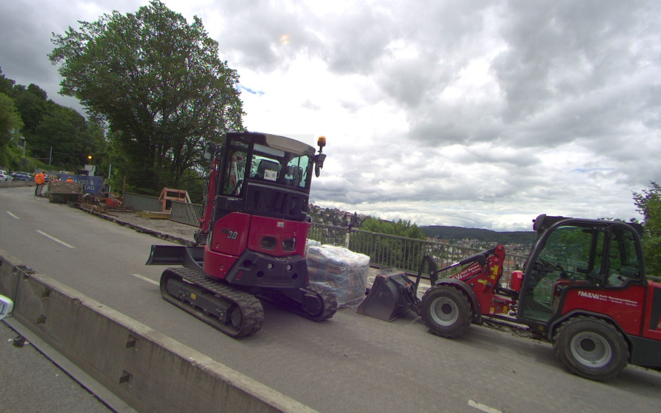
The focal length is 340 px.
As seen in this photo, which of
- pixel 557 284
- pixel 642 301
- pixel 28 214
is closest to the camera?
pixel 642 301

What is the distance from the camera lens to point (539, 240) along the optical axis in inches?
218

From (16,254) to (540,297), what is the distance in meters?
9.27

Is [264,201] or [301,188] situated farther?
[301,188]

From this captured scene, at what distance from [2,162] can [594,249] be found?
88.6 meters

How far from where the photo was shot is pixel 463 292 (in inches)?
203

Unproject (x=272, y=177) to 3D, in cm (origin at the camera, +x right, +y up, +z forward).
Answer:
(-79, 49, 448)

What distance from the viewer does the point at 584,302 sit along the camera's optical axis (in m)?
4.56

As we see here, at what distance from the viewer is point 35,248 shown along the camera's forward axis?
738 centimetres

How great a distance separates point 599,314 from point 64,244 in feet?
35.4

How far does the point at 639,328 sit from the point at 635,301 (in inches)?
12.7

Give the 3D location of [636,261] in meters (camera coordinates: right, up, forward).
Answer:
(3.84, -0.56, 4.30)

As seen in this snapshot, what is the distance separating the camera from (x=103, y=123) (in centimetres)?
2753

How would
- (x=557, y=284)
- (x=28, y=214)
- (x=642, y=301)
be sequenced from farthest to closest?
(x=28, y=214), (x=557, y=284), (x=642, y=301)

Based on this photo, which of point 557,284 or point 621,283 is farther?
point 557,284

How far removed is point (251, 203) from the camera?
4.37m

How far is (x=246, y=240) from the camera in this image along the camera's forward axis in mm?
4401

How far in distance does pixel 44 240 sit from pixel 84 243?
81 centimetres

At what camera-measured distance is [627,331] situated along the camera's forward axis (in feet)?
14.2

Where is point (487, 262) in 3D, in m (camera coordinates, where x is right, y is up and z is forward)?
(2.41, -0.70, 5.28)

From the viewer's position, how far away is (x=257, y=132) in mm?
4424

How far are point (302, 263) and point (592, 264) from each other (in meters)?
3.97

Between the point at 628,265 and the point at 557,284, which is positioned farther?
the point at 557,284
